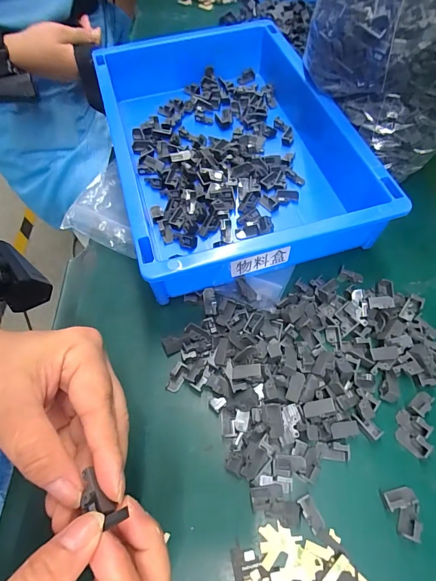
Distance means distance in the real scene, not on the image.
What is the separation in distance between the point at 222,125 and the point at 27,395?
34.3cm

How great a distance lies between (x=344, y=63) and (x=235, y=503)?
1.112ft

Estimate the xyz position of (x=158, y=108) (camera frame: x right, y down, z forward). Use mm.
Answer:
(-72, -220, 417)

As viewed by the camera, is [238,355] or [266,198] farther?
[266,198]

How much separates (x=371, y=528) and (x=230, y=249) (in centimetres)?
20.5

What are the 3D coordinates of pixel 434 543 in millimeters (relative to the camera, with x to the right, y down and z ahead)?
(136, 158, 216)

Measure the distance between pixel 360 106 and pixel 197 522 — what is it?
355 millimetres

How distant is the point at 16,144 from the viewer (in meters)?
0.634

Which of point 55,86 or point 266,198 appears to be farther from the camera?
point 55,86

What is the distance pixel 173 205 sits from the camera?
0.329 metres

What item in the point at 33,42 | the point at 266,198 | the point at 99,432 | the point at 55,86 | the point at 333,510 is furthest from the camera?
the point at 55,86

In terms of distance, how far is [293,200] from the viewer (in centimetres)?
33.5

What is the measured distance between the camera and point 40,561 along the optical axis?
0.132 m

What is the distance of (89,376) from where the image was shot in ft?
0.560

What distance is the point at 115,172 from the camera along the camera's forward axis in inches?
14.56

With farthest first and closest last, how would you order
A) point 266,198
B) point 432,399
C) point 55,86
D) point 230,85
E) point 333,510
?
1. point 55,86
2. point 230,85
3. point 266,198
4. point 432,399
5. point 333,510

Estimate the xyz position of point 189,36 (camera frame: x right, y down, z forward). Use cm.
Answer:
(-3.2, -28.6, 39.0)

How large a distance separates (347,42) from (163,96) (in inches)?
9.38

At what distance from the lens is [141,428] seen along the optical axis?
0.254 meters

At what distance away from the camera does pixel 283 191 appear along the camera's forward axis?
13.11 inches

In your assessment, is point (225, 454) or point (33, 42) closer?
point (225, 454)

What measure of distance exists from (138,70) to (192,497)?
438 millimetres

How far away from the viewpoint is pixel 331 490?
0.760ft
